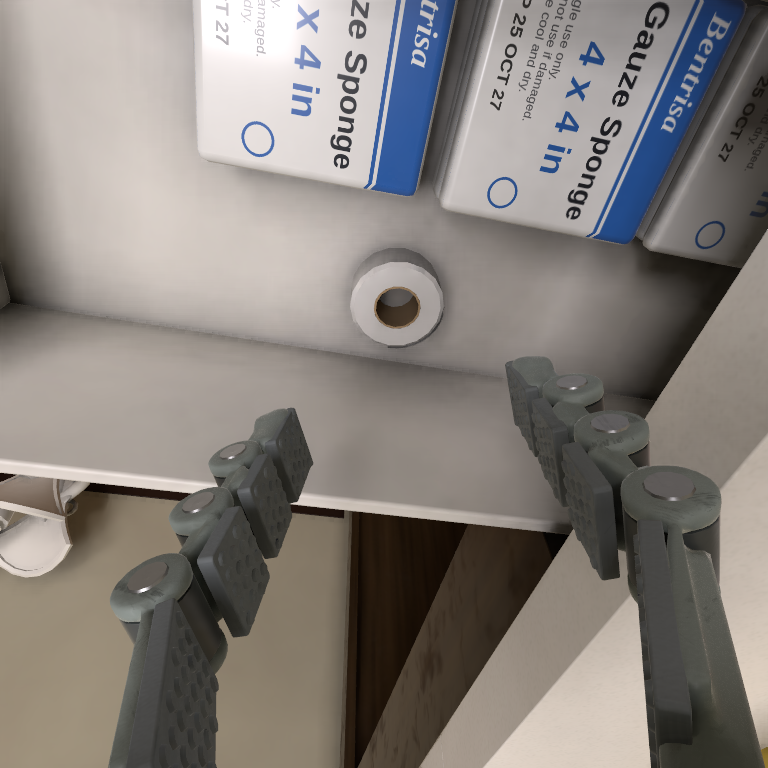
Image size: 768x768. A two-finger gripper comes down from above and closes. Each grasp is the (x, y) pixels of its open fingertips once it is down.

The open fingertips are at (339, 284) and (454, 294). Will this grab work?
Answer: Yes

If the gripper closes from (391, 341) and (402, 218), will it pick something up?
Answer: No

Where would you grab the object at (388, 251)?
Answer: [[323, 289], [466, 305]]

